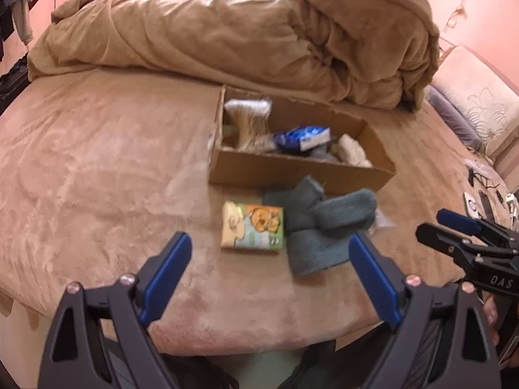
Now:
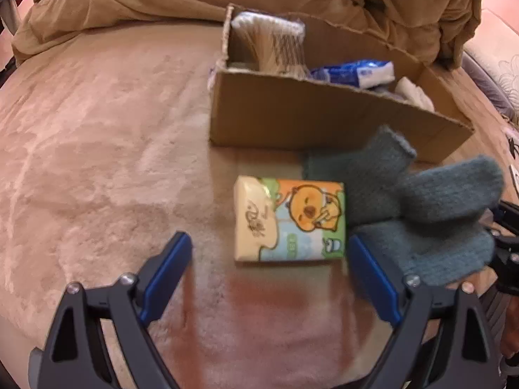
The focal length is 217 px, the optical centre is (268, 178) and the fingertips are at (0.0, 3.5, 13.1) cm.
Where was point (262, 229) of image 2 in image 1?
[236, 229]
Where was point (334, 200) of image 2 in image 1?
[276, 216]
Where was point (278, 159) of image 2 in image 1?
[248, 193]
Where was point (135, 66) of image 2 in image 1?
[152, 117]
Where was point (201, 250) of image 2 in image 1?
[202, 241]
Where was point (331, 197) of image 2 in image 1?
[274, 214]
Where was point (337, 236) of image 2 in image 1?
[277, 236]
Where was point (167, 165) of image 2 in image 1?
[183, 193]
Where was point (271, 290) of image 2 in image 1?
[241, 265]
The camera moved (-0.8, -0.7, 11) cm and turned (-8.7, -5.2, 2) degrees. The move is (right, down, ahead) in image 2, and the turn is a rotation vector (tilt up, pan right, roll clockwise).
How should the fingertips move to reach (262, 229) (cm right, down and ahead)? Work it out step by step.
In image 1: (236, 229)
Lens distortion: small
With the camera's turn undone = (236, 229) rotated by (8.7, 5.2, -2) degrees = (258, 196)
Shift in y = 196 - 229 = -33 px
Pixels from centre = 196 - 178 = 18 px
Depth = (focal length * move down - pixels from centre * move ahead) / shift = (217 * (-0.7) - 18 * 11) / (-33) = (-151.9 - 198) / (-33) = -349.9 / (-33) = 10.6 cm
Right of the camera = (x - centre x) * depth / focal length = (262 - 268) * 10.6 / 217 = -0.3 cm
Down from the camera = (y - centre y) * depth / focal length = (229 - 178) * 10.6 / 217 = 2.5 cm
From the fingertips = (right, down, depth) - fingertips = (-0.3, 2.5, 10.6) - (0.0, 3.5, 13.1) = (-0.3, -1.0, -2.5) cm
Is that point where the fingertips would close? maybe
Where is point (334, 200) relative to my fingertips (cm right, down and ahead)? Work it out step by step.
In image 1: (276, 216)
Lens distortion: small
With the camera's turn undone = (276, 216) rotated by (8.7, 5.2, -2) degrees = (296, 182)
Shift in x = 296 - 334 = -38 px
Pixels from centre = 296 - 268 = 28 px
Depth = (focal length * move right - pixels from centre * move ahead) / shift = (217 * (-0.8) - 28 * 11) / (-38) = (-173.6 - 308) / (-38) = -481.6 / (-38) = 12.7 cm
Right of the camera = (x - centre x) * depth / focal length = (334 - 268) * 12.7 / 217 = 3.9 cm
Down from the camera = (y - centre y) * depth / focal length = (200 - 178) * 12.7 / 217 = 1.3 cm
From the fingertips = (right, down, depth) - fingertips = (3.9, 1.3, 12.7) - (0.0, 3.5, 13.1) = (3.9, -2.2, -0.4) cm
Is that point where the fingertips would close? no
